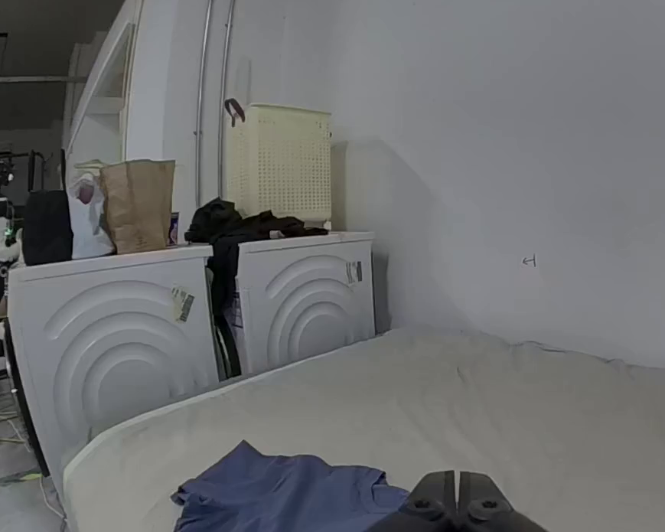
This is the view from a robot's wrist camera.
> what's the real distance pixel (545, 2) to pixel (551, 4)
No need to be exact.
Roughly 1 in.
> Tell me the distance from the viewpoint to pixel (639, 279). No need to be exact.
Roughly 38 in.
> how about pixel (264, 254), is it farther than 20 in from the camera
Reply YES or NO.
YES.
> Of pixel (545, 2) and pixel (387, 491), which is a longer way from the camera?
Pixel (545, 2).
